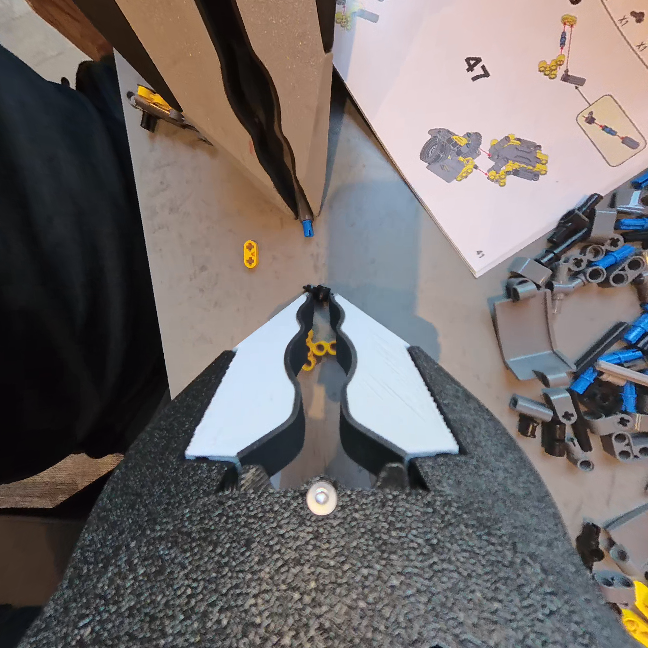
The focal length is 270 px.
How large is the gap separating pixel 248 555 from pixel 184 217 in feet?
0.576

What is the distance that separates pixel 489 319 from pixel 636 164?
0.295 feet

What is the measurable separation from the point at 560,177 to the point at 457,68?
0.072 m

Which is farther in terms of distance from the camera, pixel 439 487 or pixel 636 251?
pixel 636 251

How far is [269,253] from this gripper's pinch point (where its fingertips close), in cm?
4.2

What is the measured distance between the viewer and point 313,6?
3.34 inches

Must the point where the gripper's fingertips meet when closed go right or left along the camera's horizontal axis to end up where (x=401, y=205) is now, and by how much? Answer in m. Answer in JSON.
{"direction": "right", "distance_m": 0.041}

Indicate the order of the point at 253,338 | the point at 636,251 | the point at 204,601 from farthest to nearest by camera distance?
the point at 636,251, the point at 253,338, the point at 204,601

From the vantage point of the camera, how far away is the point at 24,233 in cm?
15.8

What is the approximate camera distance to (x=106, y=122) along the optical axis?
0.745 ft

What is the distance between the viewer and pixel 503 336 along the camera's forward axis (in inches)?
5.32

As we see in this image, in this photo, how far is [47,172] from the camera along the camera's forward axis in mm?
171

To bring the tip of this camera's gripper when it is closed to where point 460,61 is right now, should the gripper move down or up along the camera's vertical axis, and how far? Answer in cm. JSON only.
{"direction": "up", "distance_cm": 11.1}

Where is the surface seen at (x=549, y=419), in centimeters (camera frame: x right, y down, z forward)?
(11.0, 4.6, 13.2)

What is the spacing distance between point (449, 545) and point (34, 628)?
0.065 metres

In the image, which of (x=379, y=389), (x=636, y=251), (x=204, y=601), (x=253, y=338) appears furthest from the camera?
(x=636, y=251)

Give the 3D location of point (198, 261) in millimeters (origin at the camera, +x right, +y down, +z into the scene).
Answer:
(-77, -39, 167)

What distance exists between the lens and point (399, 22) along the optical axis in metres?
0.131

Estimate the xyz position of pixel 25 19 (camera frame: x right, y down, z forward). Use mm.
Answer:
(-1068, -1088, 971)

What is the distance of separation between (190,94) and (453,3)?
0.130 metres

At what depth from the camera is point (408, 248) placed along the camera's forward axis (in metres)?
0.144

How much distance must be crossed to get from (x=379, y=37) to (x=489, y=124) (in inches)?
2.68

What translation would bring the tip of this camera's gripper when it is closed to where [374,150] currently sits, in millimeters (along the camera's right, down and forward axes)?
(27, -77, -10)

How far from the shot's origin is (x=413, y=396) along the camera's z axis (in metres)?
0.078

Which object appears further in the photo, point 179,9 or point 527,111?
point 527,111

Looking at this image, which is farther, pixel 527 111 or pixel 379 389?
pixel 527 111

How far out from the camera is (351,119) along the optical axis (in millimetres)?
143
